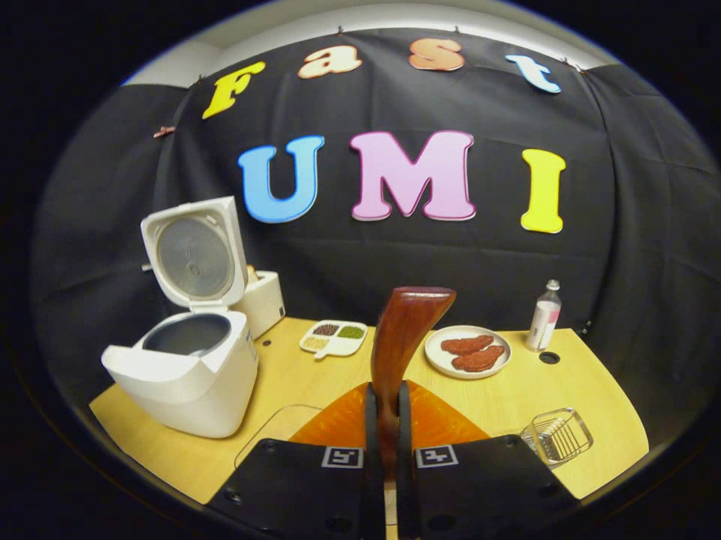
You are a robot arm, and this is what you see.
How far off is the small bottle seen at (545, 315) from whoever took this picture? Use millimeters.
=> about 407 mm
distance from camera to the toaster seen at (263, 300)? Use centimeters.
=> about 65.7 cm
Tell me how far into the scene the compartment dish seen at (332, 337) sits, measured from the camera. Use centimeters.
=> about 60.3 cm
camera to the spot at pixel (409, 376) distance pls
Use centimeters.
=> about 43.9 cm
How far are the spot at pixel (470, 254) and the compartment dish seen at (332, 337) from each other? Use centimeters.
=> about 47.1 cm
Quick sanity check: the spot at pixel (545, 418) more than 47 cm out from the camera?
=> no
